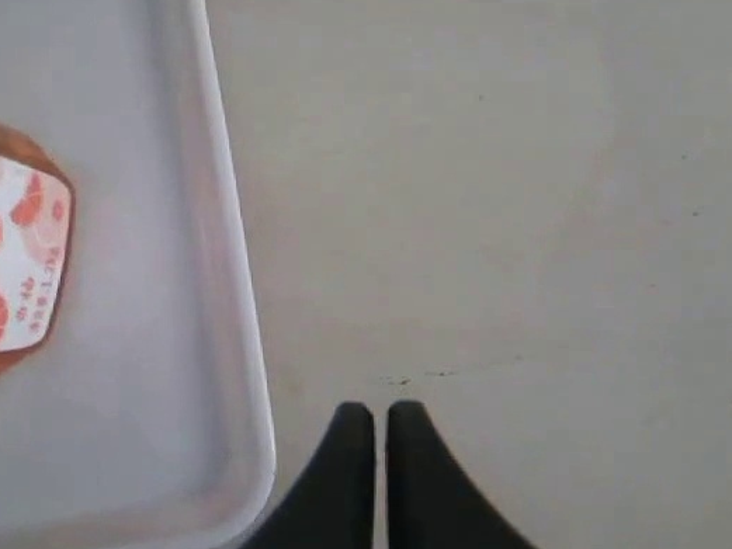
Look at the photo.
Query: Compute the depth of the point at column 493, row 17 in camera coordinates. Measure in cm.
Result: Approximately 27.8 cm.
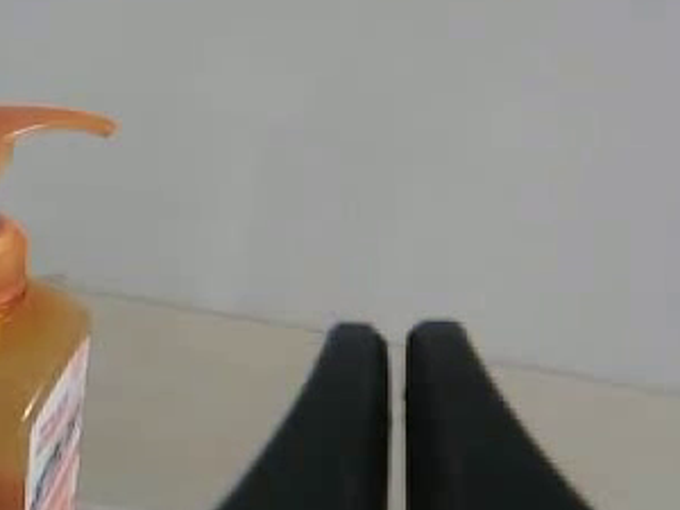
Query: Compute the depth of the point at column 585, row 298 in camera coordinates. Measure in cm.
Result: Approximately 79.2 cm.
